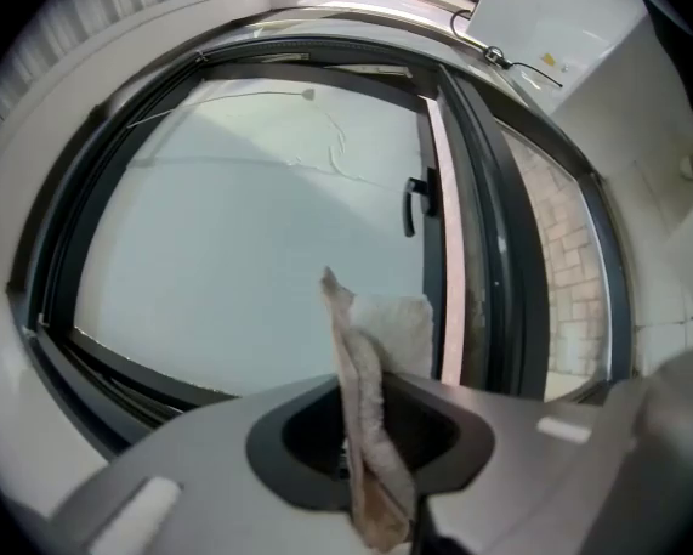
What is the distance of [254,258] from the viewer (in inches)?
10.39

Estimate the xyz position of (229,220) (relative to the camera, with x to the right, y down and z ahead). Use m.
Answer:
(-0.192, -0.095, 0.270)

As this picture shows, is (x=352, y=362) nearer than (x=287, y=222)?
Yes

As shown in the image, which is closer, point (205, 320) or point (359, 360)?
point (359, 360)

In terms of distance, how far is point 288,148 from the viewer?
322 millimetres

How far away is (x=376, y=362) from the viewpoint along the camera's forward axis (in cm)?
9.7

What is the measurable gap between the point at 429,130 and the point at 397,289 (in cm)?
38.9

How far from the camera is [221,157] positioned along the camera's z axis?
0.291 m

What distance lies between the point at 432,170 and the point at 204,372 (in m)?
0.524

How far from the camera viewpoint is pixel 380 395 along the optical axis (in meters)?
0.091

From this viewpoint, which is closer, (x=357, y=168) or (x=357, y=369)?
(x=357, y=369)

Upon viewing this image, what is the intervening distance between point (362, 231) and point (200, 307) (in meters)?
0.285

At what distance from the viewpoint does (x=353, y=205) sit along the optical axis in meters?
0.315

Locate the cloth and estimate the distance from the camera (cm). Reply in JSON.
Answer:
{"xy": [364, 389], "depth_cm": 9.2}

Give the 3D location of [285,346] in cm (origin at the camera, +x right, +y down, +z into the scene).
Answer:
(-8.7, 9.9, 24.7)

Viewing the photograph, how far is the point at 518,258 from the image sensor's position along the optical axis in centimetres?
14.5

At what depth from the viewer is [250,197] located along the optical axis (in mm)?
286

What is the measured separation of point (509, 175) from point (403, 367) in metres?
0.284
